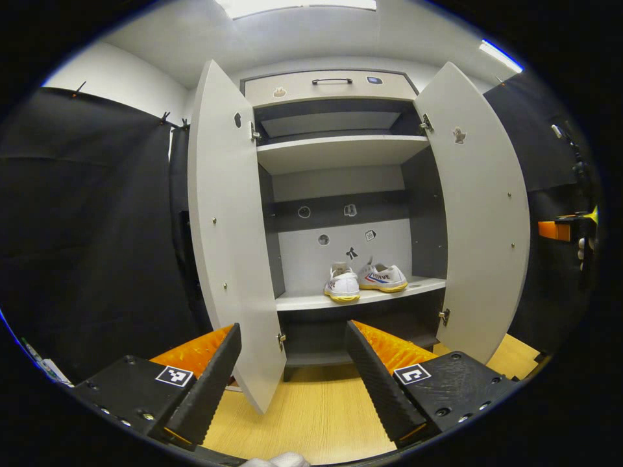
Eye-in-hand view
camera to the tall grey shoe cabinet at (339, 152) distance pls
Give it in cm. Roughly is fine.
Roughly 54 cm

Does the surface at (149, 242) or the surface at (282, 85) sit farther from the camera?
The surface at (149, 242)

How far away does the surface at (261, 302) sit from the point where this was shot? Give it in cm. Roughly is fine.
Roughly 37 cm

distance from camera to the surface at (276, 237)? Give it in cm. Roughly is fine.
Roughly 66 cm

From where this photo was taken, how far away is the surface at (324, 138)? Give it in cm. Roughly is fine.
Roughly 46 cm

What's the depth of the surface at (450, 230) in this frame? Give it in cm. Roughly is fine.
Roughly 42 cm

